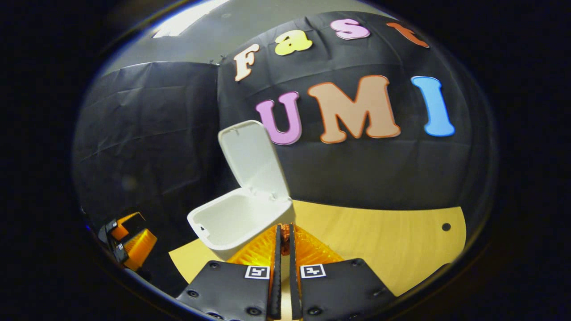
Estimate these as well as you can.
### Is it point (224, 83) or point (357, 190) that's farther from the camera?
Point (224, 83) is farther.

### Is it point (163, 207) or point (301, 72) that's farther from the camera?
Point (163, 207) is farther.

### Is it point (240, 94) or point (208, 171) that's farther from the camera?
Point (208, 171) is farther.

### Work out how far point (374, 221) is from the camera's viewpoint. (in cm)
Approximately 47.6 centimeters.

